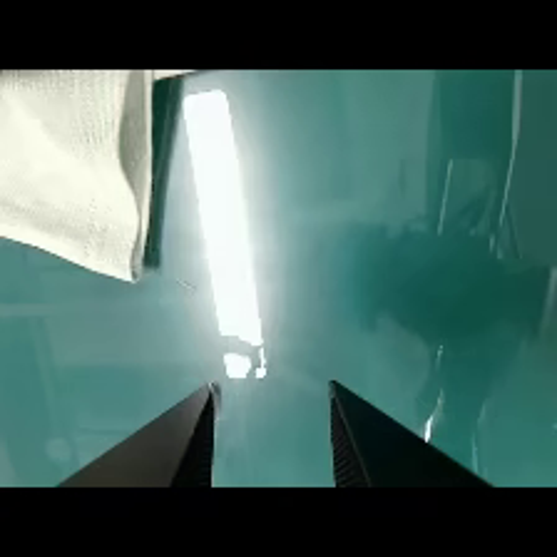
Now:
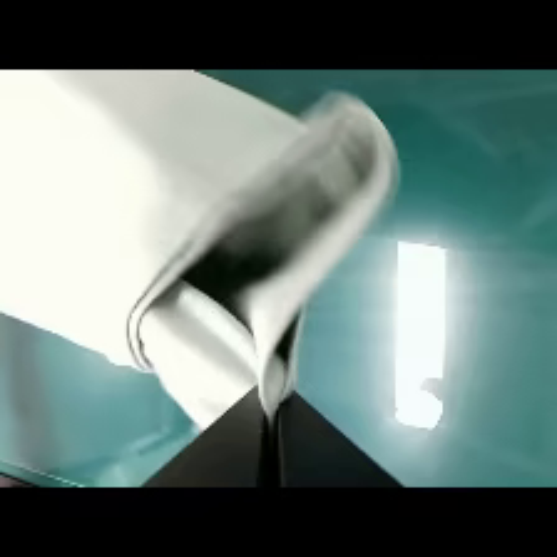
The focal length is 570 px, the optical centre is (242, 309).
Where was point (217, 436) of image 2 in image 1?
on the gripper
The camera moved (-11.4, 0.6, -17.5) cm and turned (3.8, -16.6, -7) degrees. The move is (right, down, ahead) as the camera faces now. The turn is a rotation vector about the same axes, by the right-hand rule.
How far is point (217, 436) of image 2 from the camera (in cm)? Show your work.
Match in image 1: it moves with the camera, so can't triangulate
Depth by eye: about 13.0 cm
